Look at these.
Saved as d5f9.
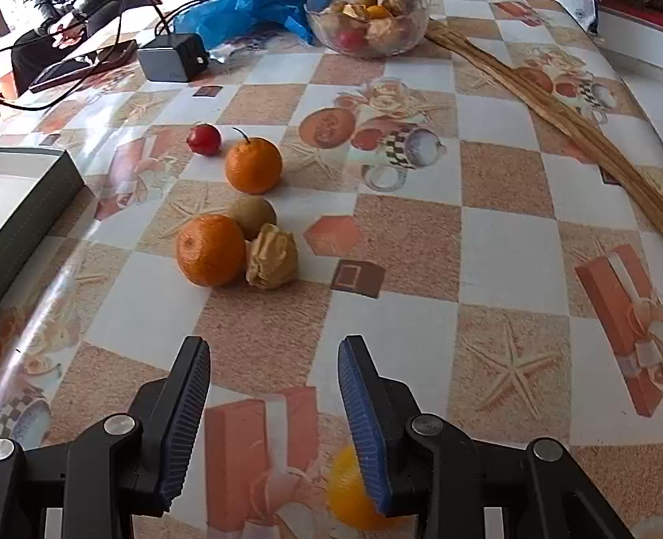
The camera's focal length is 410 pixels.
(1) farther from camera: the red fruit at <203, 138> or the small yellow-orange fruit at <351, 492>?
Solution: red fruit
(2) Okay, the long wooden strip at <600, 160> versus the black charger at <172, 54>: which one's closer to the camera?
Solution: long wooden strip
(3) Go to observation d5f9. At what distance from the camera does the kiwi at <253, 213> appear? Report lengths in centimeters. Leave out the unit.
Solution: 21.2
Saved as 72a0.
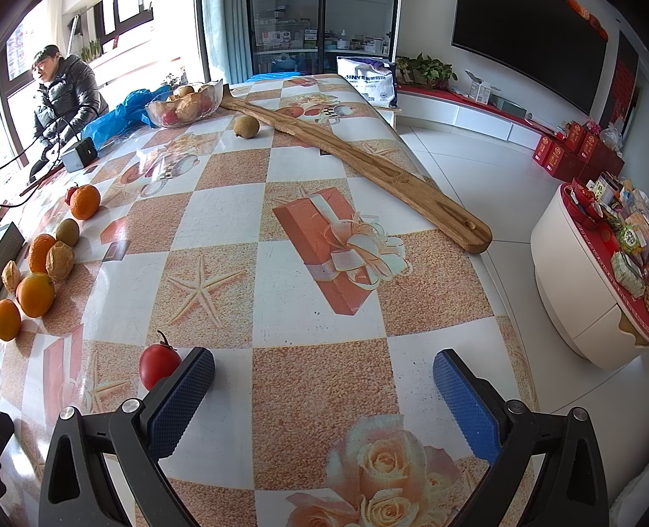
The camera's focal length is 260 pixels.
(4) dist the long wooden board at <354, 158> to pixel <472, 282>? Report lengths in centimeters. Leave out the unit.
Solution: 13.1
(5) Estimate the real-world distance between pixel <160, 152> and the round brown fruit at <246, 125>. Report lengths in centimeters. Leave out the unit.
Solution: 11.6
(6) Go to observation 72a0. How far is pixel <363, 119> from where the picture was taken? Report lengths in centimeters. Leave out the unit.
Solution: 27.9
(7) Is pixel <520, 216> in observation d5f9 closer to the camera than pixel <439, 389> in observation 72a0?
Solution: no
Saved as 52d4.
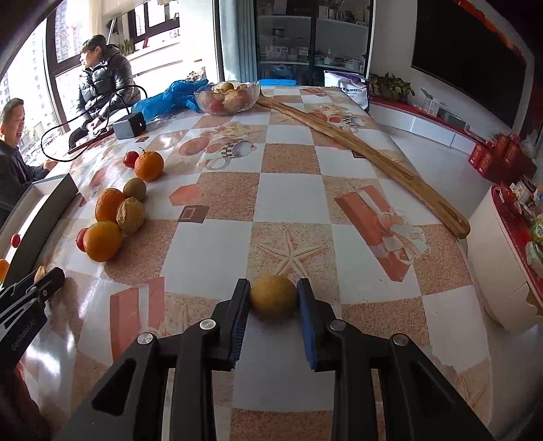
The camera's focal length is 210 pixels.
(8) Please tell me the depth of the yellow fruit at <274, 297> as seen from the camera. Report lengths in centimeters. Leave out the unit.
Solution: 9.9
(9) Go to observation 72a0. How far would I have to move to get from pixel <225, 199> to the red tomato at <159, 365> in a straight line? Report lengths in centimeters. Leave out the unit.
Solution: 13.0
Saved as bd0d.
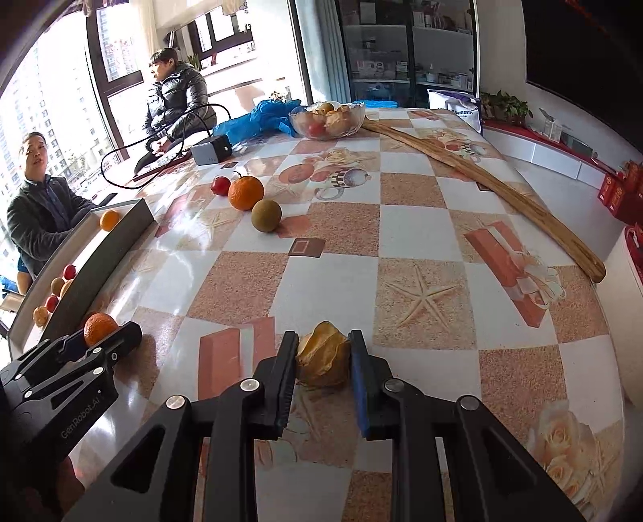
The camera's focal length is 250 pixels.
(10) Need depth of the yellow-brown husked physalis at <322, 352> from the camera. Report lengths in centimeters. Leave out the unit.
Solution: 10.2
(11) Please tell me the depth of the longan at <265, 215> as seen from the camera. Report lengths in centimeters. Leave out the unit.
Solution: 19.0
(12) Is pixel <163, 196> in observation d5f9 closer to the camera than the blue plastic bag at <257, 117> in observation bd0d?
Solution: yes
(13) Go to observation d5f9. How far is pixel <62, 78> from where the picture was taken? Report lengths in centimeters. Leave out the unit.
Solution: 41.2
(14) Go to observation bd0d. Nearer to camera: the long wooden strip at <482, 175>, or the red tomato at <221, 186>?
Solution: long wooden strip
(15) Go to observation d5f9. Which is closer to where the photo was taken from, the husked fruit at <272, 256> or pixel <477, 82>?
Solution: husked fruit at <272, 256>
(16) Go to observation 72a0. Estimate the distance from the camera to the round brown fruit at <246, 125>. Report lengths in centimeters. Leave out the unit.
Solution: 24.0
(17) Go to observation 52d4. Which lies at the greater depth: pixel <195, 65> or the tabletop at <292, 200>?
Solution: pixel <195, 65>
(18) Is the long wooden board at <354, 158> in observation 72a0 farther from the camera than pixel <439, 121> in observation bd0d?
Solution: no
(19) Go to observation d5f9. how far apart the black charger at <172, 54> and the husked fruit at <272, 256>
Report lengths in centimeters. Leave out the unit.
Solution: 27.3
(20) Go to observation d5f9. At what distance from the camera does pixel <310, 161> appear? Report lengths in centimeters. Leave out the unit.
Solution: 26.5
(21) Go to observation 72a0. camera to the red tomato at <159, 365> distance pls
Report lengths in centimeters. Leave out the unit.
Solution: 9.0
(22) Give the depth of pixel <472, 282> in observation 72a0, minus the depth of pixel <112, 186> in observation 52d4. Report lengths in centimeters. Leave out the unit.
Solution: -6.9
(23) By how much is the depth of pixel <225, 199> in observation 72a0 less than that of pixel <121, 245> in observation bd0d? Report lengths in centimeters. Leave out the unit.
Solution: 3.3
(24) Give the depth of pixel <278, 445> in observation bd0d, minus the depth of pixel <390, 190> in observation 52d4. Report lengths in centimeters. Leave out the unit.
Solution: -9.2
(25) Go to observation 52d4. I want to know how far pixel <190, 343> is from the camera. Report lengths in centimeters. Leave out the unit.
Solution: 6.1
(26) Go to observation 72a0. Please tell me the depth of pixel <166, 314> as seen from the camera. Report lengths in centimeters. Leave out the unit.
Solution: 12.2
